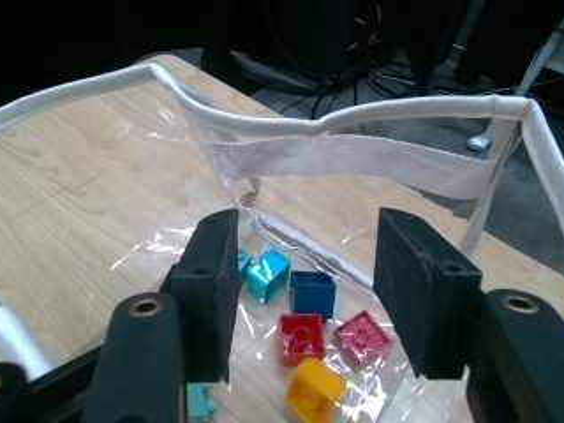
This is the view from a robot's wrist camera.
closer: the orange brick at (312,386) or the blue brick at (312,293): The orange brick.
the teal brick at (268,272) depth from viewpoint: 30.5 cm.
estimated 3D distance, the orange brick at (312,386) to the red brick at (300,337): 4.6 cm.
required jaw opening for the blue brick at (312,293): 3.3 cm.
